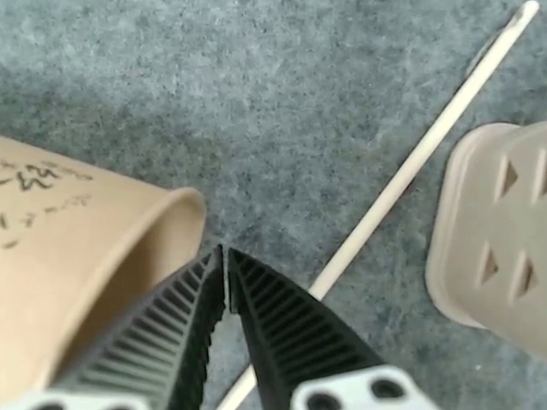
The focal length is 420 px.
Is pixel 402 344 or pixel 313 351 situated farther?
pixel 402 344

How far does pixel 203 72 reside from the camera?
14.6 centimetres

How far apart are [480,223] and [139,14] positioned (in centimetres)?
13.6

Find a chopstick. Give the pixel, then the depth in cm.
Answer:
[410,168], 15.2 cm

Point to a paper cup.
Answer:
(68, 250)

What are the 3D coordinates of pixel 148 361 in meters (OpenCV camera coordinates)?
(-0.025, 0.031, 0.082)

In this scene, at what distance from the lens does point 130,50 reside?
14.4 centimetres

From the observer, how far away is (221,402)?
0.499 ft

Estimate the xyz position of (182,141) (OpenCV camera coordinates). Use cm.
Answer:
(-3.2, -2.2, 14.7)

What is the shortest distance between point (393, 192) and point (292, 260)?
0.145 ft

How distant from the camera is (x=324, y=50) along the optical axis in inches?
5.85

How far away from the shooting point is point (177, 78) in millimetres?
146

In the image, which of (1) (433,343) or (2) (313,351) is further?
(1) (433,343)

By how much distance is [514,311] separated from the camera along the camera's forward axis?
118 mm

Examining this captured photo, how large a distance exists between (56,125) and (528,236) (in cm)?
15.4

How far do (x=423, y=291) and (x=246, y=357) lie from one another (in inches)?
2.79

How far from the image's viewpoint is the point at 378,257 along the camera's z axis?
0.156 m

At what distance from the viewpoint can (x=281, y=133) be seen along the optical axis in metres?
0.149
